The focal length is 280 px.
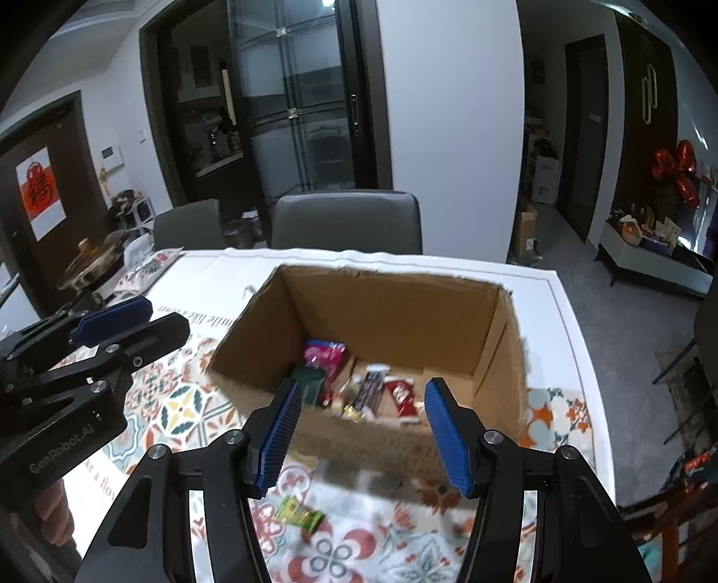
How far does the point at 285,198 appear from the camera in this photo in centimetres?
63.6

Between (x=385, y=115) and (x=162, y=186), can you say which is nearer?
(x=385, y=115)

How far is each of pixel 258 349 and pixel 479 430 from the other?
0.224m

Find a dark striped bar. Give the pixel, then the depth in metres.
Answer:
(373,390), 0.309 metres

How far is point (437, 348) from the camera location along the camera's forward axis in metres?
0.301

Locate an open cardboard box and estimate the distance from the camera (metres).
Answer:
[382, 314], 0.287 metres

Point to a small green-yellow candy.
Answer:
(299, 516)

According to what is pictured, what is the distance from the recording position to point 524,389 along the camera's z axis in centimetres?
15.0

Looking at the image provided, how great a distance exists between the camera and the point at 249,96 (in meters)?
1.071

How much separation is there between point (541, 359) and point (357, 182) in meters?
1.239

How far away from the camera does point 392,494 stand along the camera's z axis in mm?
233

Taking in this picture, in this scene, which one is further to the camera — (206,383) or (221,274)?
(221,274)

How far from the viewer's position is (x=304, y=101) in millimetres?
1071

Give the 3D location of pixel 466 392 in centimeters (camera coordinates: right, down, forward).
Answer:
(12.3, 10.0, 30.5)

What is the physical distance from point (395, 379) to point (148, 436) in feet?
1.216

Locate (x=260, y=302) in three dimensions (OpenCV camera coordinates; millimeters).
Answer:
(-100, -6, 254)

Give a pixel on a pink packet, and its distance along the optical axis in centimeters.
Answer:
[324, 354], 32.7 centimeters

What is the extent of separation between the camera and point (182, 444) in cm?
27.9

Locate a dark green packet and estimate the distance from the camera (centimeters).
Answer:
(310, 386), 29.6 centimeters

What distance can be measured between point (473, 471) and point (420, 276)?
19.8cm

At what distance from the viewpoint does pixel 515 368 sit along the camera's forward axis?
172 mm

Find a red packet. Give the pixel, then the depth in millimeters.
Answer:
(402, 395), 289 millimeters

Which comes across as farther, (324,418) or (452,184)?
(452,184)
